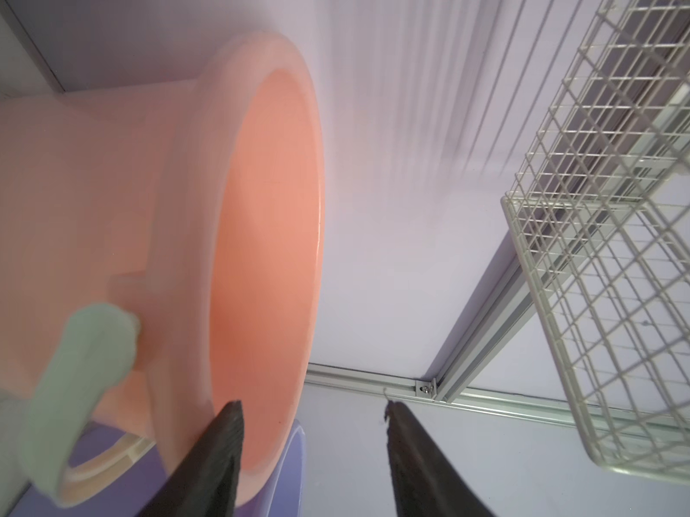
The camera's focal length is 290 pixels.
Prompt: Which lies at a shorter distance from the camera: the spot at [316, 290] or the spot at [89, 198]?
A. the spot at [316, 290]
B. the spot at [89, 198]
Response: B

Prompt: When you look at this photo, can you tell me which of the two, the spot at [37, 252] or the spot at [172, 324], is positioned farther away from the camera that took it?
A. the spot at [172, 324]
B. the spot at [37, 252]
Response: B

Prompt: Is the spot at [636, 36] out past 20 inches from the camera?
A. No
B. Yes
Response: A

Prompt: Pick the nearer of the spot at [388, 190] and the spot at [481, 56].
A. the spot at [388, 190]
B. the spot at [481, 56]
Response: B

